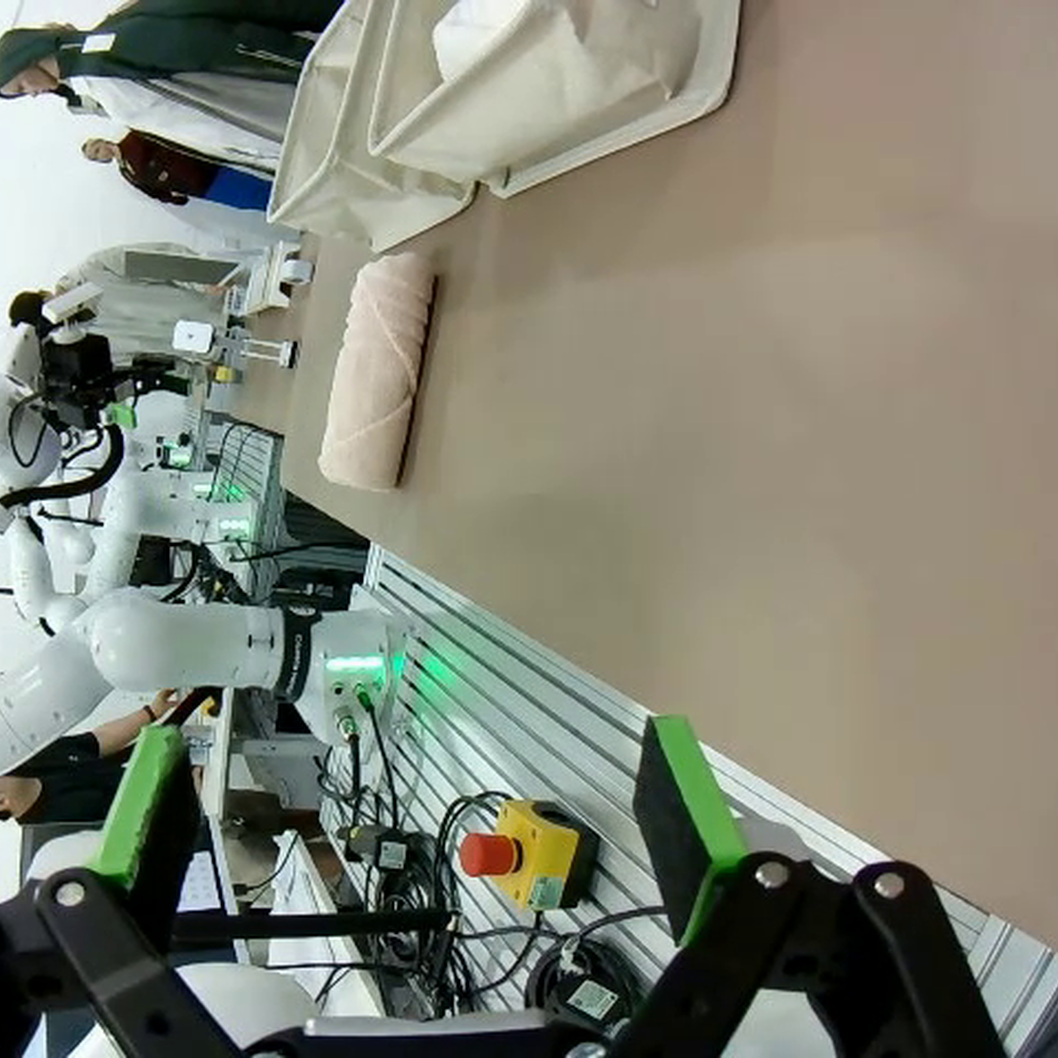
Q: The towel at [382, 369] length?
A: Roughly 21.3 centimeters at its longest.
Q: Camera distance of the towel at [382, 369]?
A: The depth is 69.0 centimeters.
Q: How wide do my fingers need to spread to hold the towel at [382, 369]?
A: Somewhere near 7.7 centimeters.
